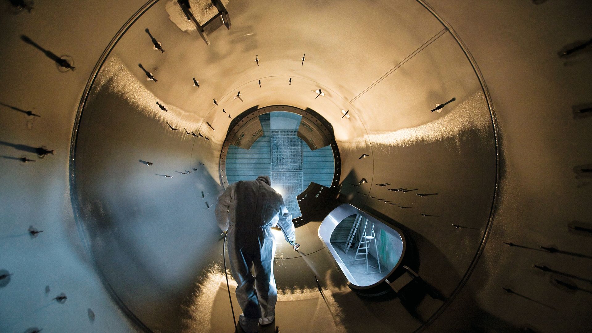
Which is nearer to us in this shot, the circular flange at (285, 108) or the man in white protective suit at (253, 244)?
the man in white protective suit

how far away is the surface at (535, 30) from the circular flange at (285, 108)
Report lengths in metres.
3.496 metres

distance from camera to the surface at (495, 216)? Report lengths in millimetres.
2143 millimetres

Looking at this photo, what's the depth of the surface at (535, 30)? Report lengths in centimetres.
177.5 centimetres

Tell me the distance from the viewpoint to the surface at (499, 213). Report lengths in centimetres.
211.7 centimetres

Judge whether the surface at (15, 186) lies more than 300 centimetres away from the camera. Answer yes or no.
no

